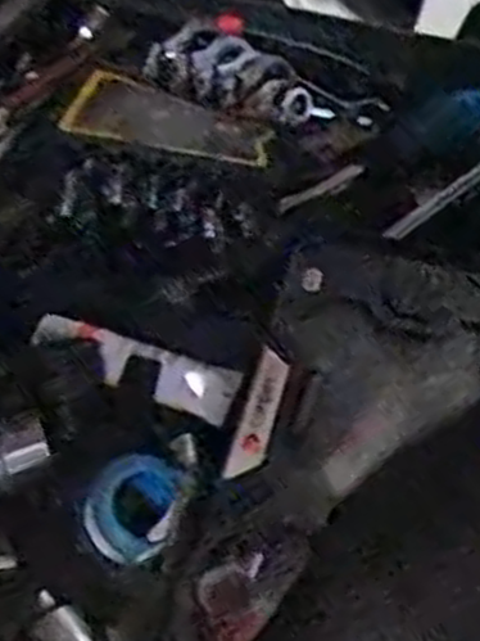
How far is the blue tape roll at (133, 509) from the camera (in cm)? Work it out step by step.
Edges: (131, 453), (131, 565)
Real size ≈ 4.2 cm
Size in pixels = 565 − 453 = 112 px
Focal length ≈ 1000 px
Depth = focal length × real size ÷ size in pixels = 1000 × 4.2 ÷ 112 = 37.5 cm
